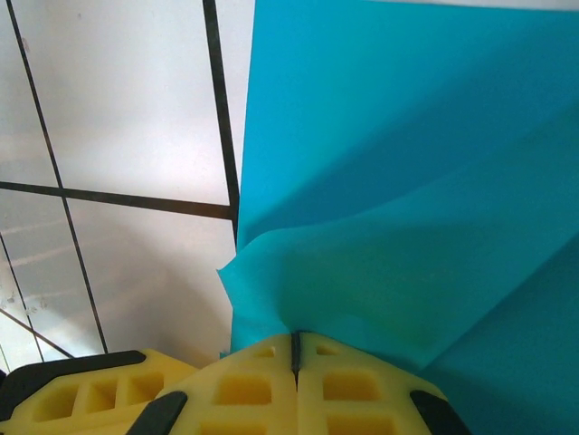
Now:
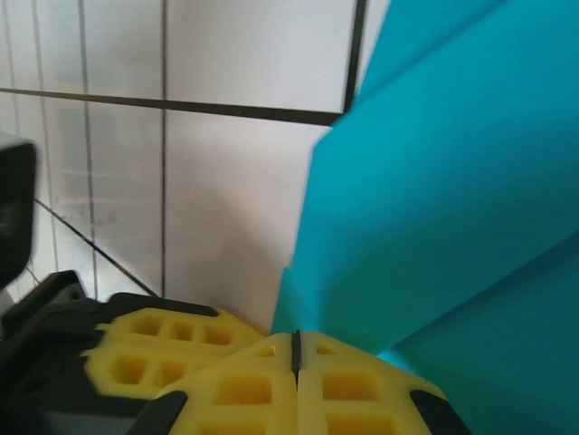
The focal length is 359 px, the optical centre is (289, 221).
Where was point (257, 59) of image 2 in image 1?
[138, 150]
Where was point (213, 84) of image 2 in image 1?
[104, 174]
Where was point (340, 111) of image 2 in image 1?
[229, 202]
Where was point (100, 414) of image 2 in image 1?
out of view
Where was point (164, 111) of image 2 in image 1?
[64, 199]
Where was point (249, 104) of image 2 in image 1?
[143, 195]
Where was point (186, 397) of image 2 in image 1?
on the gripper
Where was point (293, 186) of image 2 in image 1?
[205, 275]
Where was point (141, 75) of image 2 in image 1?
[31, 162]
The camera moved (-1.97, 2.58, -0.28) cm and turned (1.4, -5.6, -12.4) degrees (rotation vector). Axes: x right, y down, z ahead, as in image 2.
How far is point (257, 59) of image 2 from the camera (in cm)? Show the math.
In image 1: (138, 150)
Lens distortion: small
Corrected for the turn = (138, 150) rotated by (-1.4, 5.6, 12.4) degrees = (195, 135)
Parallax in y = 135 - 59 = 76 px
Pixels from centre = 135 - 221 = -86 px
Depth = (focal length * move down - pixels from centre * move ahead) / parallax = (359 * 2.58 - (-86) * (-0.28)) / 76 = (926.22 - 24.08) / 76 = 902.14 / 76 = 11.9 cm
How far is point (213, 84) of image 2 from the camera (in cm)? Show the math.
In image 1: (104, 174)
Lens distortion: small
Corrected for the turn = (104, 174) rotated by (-1.4, 5.6, 12.4) degrees = (159, 151)
Parallax in y = 151 - 84 = 67 px
Pixels from centre = 151 - 221 = -70 px
Depth = (focal length * move down - pixels from centre * move ahead) / parallax = (359 * 2.58 - (-70) * (-0.28)) / 67 = (926.22 - 19.6) / 67 = 906.62 / 67 = 13.5 cm
